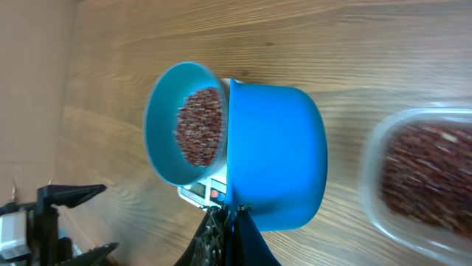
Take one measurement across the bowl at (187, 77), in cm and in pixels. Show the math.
Actual size ≈ 16.7 cm
Opposite edges: (185, 62), (185, 185)
Apparent size = 185 - 62 = 123 px
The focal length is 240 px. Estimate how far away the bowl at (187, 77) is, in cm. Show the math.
Distance = focal length × actual size / apparent size = 240 × 16.7 / 123 = 32.6 cm
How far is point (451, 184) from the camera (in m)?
0.197
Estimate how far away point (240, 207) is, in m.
0.089
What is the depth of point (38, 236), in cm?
32.4
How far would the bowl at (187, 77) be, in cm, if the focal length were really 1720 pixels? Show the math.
Distance = focal length × actual size / apparent size = 1720 × 16.7 / 123 = 233.5 cm
